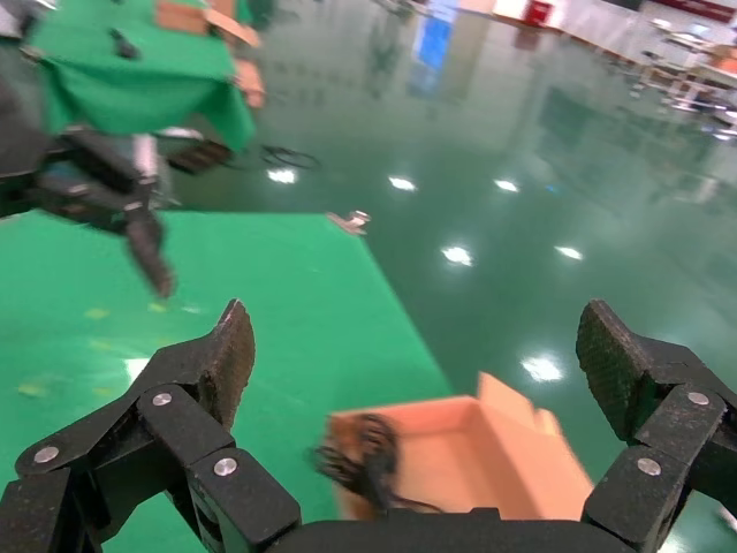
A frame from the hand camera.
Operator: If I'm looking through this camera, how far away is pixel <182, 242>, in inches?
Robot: 32.0 in.
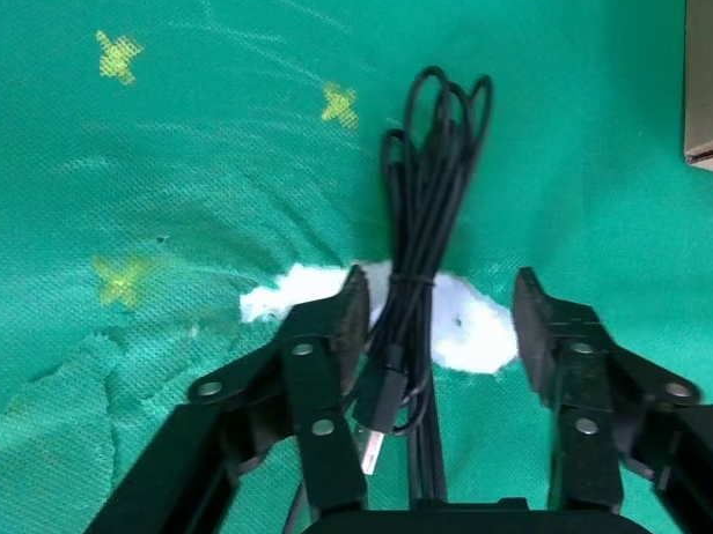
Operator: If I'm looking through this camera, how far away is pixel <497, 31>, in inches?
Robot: 8.1 in.
